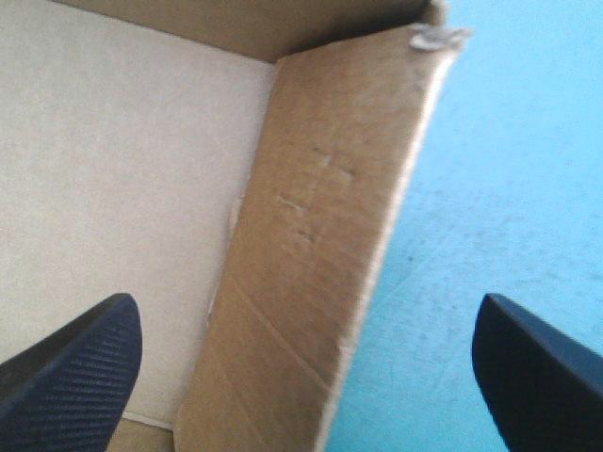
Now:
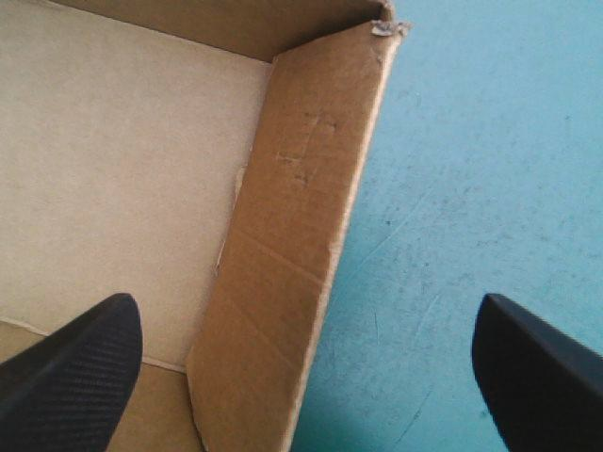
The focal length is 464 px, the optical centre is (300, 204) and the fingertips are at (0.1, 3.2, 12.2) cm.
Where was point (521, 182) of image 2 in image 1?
[573, 209]
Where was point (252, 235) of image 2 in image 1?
[246, 292]
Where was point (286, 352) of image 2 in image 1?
out of view
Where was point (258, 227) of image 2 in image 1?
[253, 283]
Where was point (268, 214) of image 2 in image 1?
[266, 271]
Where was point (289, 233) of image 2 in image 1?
[289, 305]
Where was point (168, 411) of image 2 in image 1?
out of view
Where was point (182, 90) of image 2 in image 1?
[163, 100]
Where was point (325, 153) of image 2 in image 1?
[337, 211]
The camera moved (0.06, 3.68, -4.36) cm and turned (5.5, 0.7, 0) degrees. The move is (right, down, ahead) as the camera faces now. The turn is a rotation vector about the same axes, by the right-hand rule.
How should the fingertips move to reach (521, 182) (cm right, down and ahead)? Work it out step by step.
In image 1: (573, 209)
Lens distortion: small
With the camera's turn undone = (573, 209) rotated by (-5.5, -0.7, 0) degrees = (567, 254)
Disparity in y = 254 - 182 = 72 px
Pixels from centre = 254 - 204 = 50 px
Depth = (focal length × move down - pixels from centre × move ahead) / disparity = (464 × 3.68 - 50 × (-4.36)) / 72 = (1707.52 - (-218)) / 72 = 1925.52 / 72 = 26.7 cm
Right of the camera ≈ 12.6 cm
Down from the camera ≈ -1.3 cm
From the fingertips = (right, down, depth) - fingertips = (12.6, -1.3, 26.7) - (0.1, 3.2, 12.2) = (12.5, -4.5, 14.5) cm
Between the fingers? no
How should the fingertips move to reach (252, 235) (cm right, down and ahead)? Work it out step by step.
In image 1: (246, 292)
Lens distortion: small
With the camera's turn undone = (246, 292) rotated by (-5.5, -0.7, 0) degrees = (239, 339)
Disparity in y = 339 - 235 = 104 px
Pixels from centre = 339 - 204 = 135 px
Depth = (focal length × move down - pixels from centre × move ahead) / disparity = (464 × 3.68 - 135 × (-4.36)) / 104 = (1707.52 - (-588.6)) / 104 = 2296.12 / 104 = 22.1 cm
Right of the camera = (x - centre x) × depth / focal length = (252 - 300) × 22.1 / 464 = -2.3 cm
Down from the camera = (y - centre y) × depth / focal length = (235 - 204) × 22.1 / 464 = 1.5 cm
From the fingertips = (right, down, depth) - fingertips = (-2.3, 1.5, 22.1) - (0.1, 3.2, 12.2) = (-2.4, -1.7, 9.9) cm
Between the fingers? no
